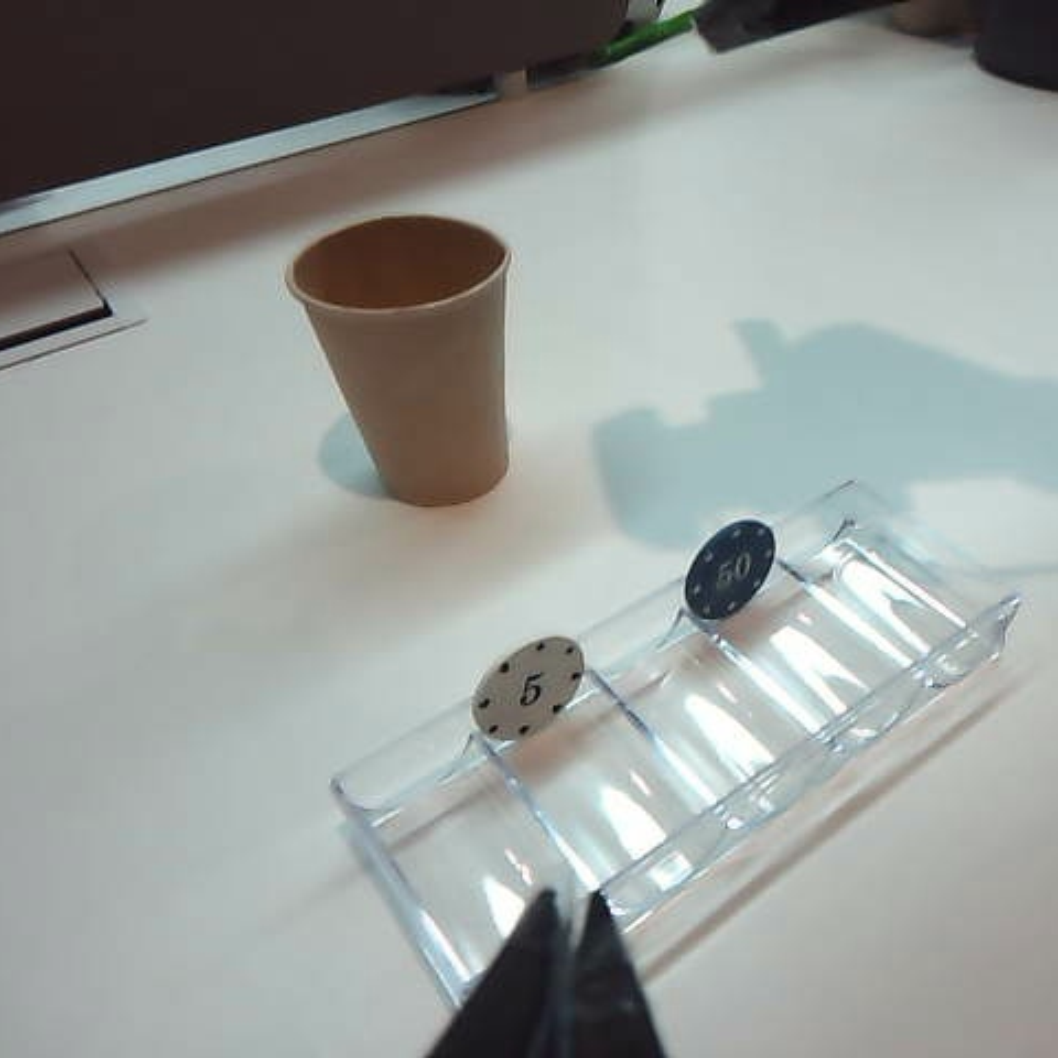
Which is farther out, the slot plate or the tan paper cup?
slot plate
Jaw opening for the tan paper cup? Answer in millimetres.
61
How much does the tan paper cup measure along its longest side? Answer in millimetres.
108
